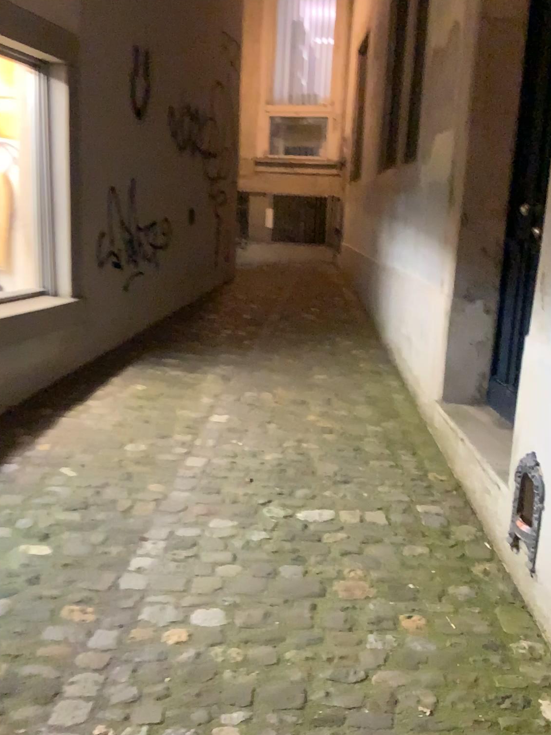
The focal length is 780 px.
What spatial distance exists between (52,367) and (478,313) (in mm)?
2118

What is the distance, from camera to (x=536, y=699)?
5.91ft

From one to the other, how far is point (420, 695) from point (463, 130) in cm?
229

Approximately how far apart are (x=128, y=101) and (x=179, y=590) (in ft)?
11.1

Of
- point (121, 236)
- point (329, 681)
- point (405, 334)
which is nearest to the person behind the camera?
point (329, 681)

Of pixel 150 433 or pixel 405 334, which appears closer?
pixel 150 433

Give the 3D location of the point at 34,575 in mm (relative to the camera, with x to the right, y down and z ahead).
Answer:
(-702, 606, 2275)

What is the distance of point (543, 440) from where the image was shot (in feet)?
6.83

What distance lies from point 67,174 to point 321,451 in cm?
199

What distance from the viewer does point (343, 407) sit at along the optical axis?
3.78 m

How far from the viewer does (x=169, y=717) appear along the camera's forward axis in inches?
68.5

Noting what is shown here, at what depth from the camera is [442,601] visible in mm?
2200

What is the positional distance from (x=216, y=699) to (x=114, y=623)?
41 cm

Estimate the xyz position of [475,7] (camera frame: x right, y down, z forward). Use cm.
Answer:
(81, -146, 314)

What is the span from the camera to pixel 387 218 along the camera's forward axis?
4.98m

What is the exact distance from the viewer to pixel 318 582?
2.28 meters

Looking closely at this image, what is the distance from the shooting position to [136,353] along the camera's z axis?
4.65 meters

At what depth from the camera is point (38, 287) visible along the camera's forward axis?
13.6ft

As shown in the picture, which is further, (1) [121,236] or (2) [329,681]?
(1) [121,236]

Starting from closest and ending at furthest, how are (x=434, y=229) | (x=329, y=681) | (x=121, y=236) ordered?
1. (x=329, y=681)
2. (x=434, y=229)
3. (x=121, y=236)

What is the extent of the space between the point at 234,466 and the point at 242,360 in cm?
154

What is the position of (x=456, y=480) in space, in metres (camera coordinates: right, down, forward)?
(0.70, 0.44, 2.99)

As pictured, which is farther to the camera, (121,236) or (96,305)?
(121,236)
